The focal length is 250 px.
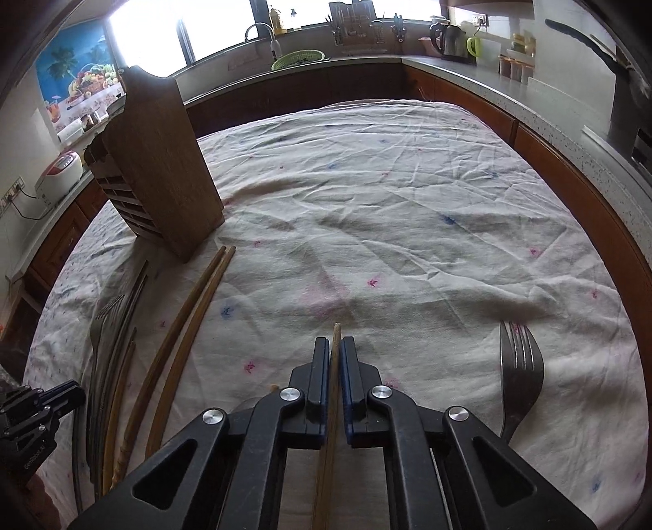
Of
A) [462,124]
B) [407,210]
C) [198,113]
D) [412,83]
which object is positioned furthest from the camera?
[198,113]

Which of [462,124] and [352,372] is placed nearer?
[352,372]

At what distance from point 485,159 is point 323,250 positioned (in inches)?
8.55

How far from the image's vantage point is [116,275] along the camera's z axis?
0.663 ft

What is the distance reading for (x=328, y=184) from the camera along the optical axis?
0.720 ft

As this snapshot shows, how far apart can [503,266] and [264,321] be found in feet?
0.52

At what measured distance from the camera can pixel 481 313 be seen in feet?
0.41

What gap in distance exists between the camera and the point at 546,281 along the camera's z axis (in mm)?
123

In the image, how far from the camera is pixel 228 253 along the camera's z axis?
0.607 ft

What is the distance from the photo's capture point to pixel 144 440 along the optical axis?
10.2 centimetres

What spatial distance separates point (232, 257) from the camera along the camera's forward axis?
7.22 inches

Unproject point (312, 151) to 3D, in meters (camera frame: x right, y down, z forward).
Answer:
(-0.022, -0.152, 0.270)

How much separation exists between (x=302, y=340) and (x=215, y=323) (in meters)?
0.06

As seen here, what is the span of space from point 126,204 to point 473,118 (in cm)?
48.7

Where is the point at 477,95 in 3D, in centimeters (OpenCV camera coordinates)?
(31.6, -39.8, 36.2)

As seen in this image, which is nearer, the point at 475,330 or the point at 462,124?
the point at 475,330

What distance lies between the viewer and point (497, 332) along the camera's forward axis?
0.12 m
